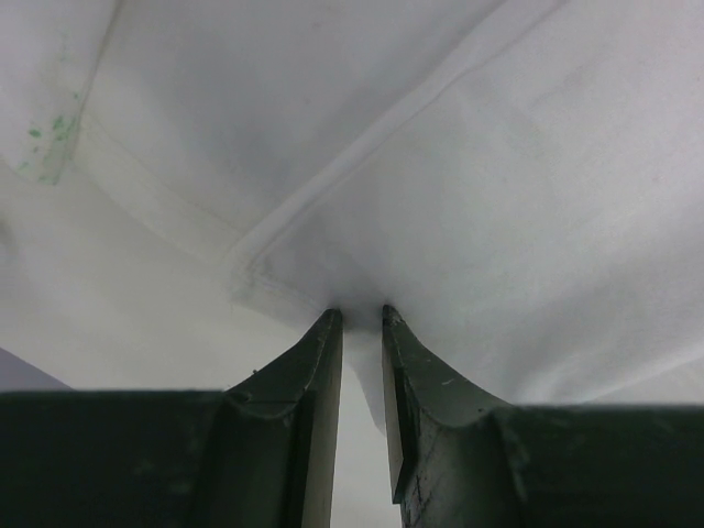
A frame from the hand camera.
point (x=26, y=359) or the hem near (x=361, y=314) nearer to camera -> The hem near (x=361, y=314).
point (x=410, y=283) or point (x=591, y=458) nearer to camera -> Point (x=591, y=458).
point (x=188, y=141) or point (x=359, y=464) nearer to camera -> Point (x=188, y=141).
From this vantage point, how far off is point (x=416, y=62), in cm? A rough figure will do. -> Approx. 9 centimetres.
